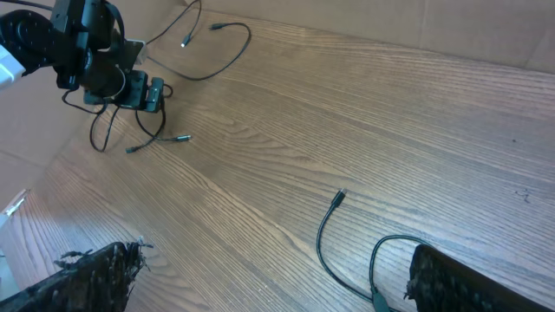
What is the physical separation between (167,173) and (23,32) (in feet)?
1.063

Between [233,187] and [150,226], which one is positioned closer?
[233,187]

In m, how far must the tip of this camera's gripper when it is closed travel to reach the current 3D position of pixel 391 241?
0.331

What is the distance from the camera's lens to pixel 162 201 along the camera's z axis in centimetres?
55.6

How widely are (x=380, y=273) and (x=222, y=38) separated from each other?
615mm

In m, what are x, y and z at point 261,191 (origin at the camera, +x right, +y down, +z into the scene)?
(-0.024, 0.062, 0.480)

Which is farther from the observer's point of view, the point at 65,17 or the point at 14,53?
the point at 65,17

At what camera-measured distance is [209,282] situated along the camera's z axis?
448mm

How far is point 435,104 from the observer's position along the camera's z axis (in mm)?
427

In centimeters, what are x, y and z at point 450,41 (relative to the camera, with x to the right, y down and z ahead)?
(27.1, -17.6, 43.2)

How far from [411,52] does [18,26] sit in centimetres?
54.7

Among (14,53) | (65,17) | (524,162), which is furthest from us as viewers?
(65,17)

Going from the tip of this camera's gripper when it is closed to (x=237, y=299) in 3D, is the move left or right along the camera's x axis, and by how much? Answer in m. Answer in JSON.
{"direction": "left", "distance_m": 0.057}

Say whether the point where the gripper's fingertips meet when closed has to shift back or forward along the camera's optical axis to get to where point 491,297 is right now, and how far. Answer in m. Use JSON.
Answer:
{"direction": "back", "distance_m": 0.034}

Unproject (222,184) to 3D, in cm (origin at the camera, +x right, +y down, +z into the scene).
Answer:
(-9.7, 5.4, 51.7)

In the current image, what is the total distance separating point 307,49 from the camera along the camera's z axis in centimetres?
57.4

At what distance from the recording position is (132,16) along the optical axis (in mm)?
776

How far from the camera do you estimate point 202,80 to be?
2.166ft

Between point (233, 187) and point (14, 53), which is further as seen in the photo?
point (233, 187)

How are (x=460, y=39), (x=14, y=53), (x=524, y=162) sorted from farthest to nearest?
1. (x=460, y=39)
2. (x=524, y=162)
3. (x=14, y=53)

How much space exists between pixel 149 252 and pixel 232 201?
187mm

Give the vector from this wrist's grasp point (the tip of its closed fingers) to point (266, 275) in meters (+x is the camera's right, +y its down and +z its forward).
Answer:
(-0.013, 0.145, 0.325)

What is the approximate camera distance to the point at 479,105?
403mm

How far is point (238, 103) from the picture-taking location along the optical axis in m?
0.585

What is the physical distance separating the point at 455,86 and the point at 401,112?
86 millimetres

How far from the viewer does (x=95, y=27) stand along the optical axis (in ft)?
1.310

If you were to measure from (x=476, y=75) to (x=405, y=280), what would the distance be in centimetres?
31.9
